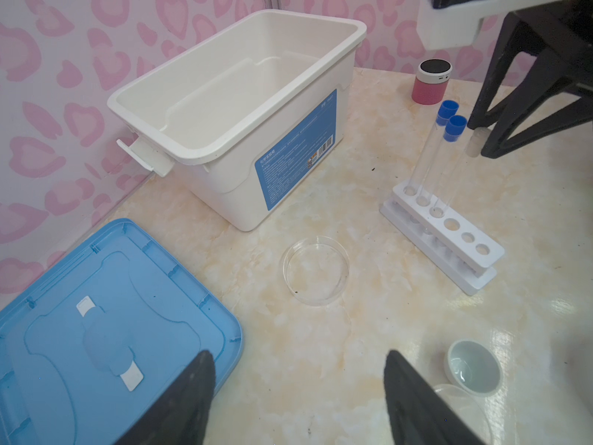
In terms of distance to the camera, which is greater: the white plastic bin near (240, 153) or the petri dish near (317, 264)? the petri dish
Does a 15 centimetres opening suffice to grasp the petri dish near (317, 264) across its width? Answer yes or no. yes
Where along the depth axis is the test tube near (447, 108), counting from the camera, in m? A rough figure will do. 0.24 metres
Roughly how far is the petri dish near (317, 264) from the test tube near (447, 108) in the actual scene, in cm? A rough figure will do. 23 centimetres
